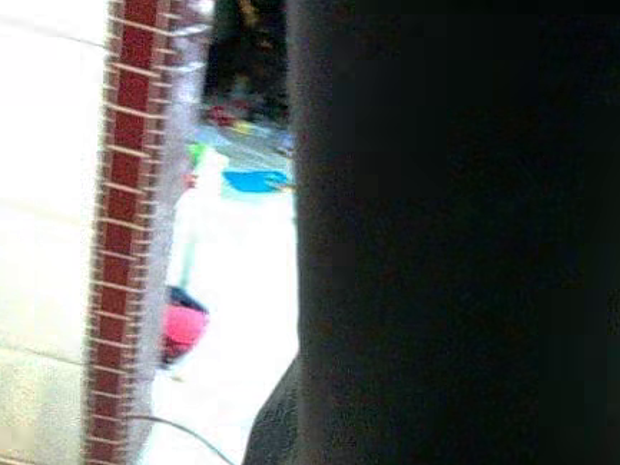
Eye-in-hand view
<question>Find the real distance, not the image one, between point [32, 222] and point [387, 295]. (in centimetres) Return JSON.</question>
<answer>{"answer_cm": 81}</answer>
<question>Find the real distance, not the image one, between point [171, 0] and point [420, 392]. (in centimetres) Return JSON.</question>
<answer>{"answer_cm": 66}</answer>
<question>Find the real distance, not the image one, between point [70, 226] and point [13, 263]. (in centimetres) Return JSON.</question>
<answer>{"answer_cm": 11}</answer>
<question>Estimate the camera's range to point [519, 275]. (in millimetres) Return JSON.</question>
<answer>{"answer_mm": 58}</answer>
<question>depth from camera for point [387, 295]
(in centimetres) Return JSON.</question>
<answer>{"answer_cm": 6}</answer>
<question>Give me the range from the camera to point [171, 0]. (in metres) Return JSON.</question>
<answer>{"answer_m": 0.64}</answer>
